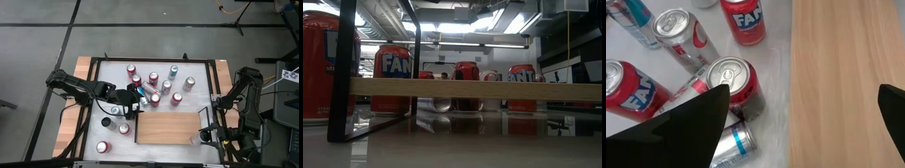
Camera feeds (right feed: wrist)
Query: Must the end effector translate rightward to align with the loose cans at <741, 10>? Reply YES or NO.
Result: NO
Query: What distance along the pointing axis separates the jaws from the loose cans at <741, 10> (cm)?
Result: 23.9
